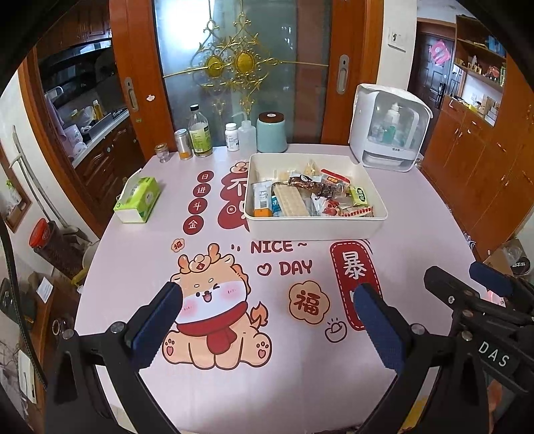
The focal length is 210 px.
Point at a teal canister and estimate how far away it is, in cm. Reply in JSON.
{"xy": [269, 125], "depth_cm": 61.4}
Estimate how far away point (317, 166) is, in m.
0.57
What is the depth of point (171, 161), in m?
0.71
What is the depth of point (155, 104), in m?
0.60
